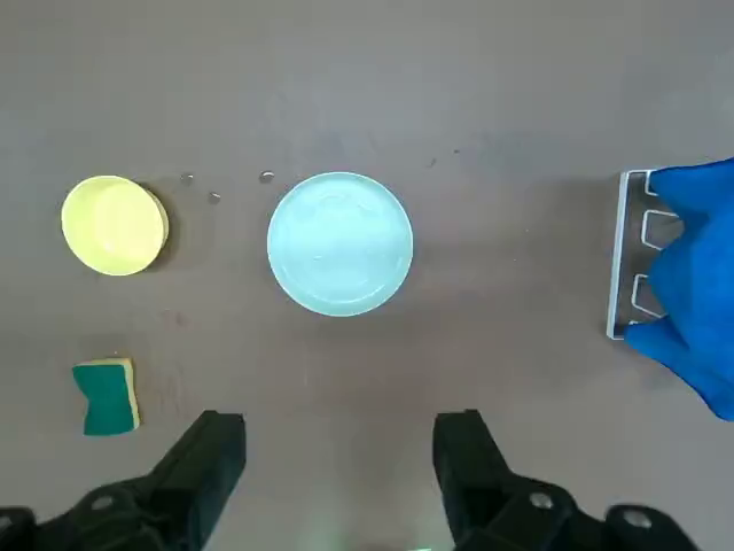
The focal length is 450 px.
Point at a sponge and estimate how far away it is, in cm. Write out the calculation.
Pixel: (107, 396)
Endpoints: (86, 400), (135, 393)
Size in pixels = √((135 − 86)² + (400 − 393)²) = 49 px
True size ≈ 6.5 cm
Distance from the camera = focal length × true size / size in pixels = 450 × 6.5 / 49 = 59.7 cm
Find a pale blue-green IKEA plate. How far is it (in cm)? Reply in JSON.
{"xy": [341, 241], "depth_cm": 57.5}
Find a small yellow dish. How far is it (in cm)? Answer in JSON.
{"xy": [112, 224], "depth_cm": 55.6}
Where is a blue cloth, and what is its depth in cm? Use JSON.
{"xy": [688, 277], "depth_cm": 45.1}
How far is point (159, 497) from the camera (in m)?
0.094
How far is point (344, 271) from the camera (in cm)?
58.3
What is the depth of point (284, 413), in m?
0.631
